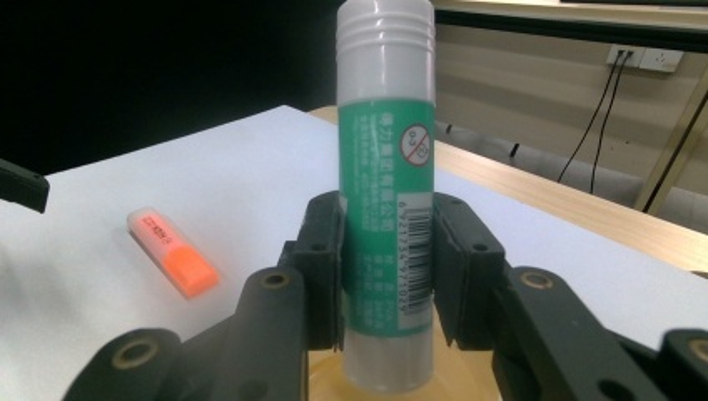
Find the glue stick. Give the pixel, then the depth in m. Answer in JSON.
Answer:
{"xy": [384, 192], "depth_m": 0.088}

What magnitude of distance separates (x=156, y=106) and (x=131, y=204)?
39.1 cm

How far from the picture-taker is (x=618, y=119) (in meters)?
1.126

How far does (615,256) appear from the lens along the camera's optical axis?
0.281m

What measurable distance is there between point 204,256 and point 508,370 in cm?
27.0

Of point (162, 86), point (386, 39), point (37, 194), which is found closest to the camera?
point (386, 39)

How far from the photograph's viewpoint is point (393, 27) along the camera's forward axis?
3.31 inches

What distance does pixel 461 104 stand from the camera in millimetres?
1422

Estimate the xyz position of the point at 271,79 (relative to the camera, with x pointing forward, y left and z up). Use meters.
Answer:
(0.842, 0.190, 0.280)

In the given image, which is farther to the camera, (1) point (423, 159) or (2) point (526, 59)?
(2) point (526, 59)

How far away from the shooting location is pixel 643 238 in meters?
0.332

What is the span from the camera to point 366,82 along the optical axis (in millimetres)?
86

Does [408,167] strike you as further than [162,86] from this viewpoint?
No

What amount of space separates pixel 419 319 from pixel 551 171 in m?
1.439

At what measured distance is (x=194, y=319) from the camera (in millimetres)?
240

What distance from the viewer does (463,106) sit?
142.4cm

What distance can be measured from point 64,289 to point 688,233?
1.740 feet

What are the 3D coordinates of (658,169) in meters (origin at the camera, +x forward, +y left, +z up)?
(1.135, -0.963, 0.096)
